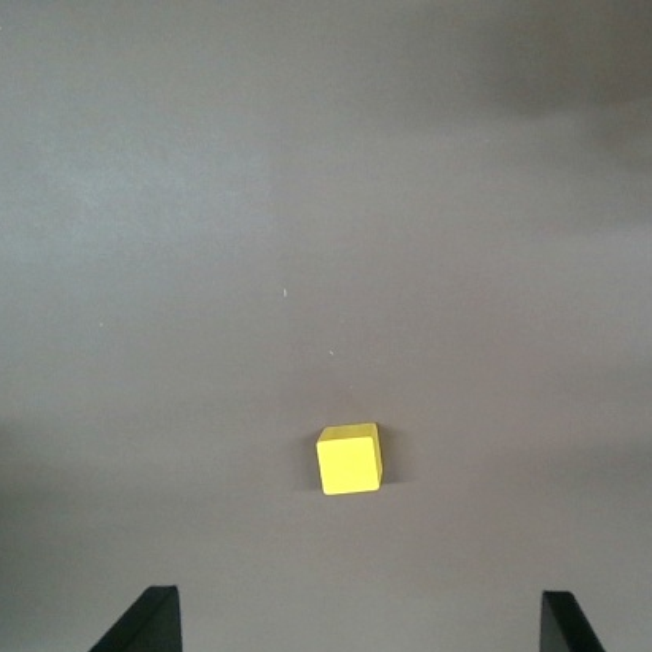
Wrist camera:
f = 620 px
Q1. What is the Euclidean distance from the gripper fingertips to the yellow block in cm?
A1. about 36.5 centimeters

